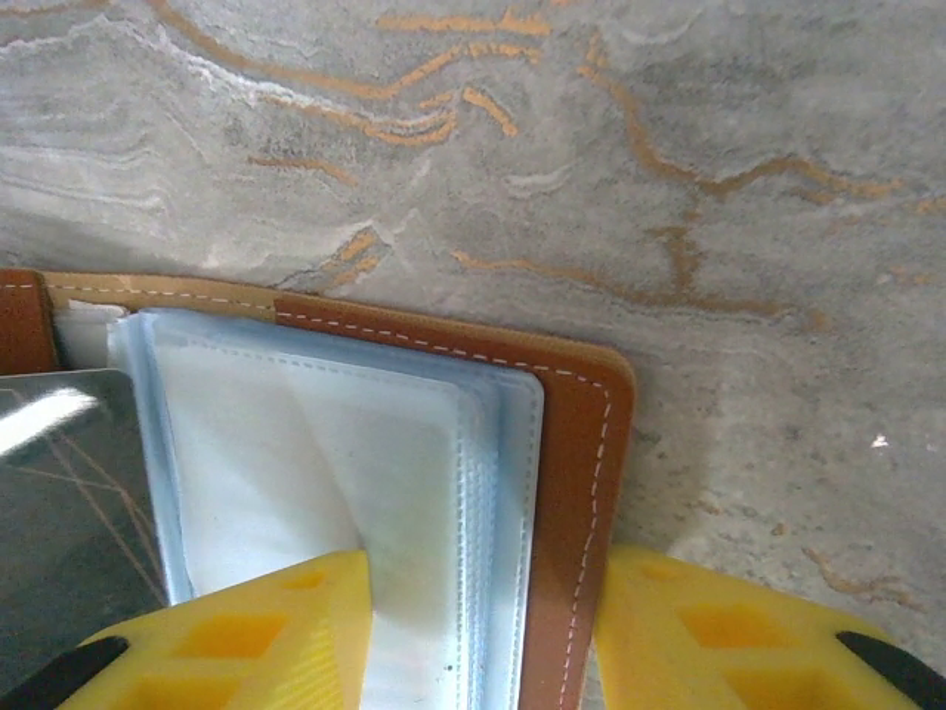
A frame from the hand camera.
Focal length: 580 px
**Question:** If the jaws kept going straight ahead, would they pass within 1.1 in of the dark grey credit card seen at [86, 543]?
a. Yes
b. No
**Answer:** b

